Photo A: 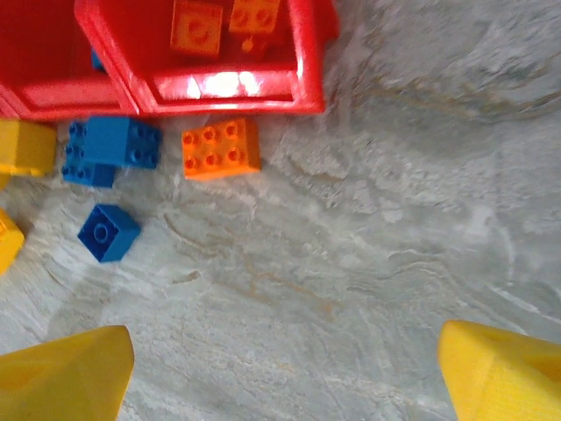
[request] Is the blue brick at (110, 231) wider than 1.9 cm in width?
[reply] Yes.
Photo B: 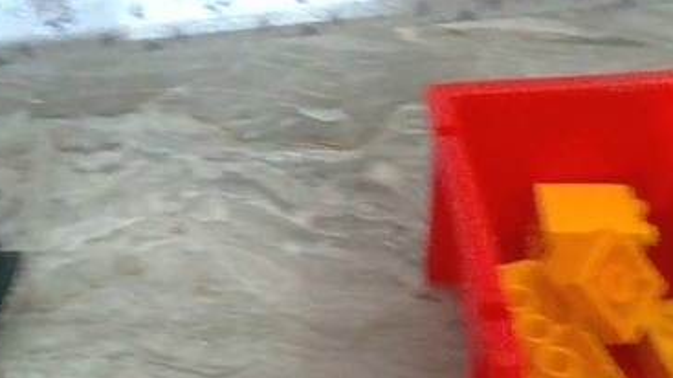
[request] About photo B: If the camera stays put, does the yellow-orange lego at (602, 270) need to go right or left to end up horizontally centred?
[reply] Left.
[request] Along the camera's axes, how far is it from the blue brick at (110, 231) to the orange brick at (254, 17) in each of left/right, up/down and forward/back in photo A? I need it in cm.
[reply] Right: 10.8 cm; up: 13.3 cm; back: 4.1 cm.
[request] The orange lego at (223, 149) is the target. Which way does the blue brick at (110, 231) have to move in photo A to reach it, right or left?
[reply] Right.
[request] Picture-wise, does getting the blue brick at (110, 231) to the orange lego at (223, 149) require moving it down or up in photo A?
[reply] Up.
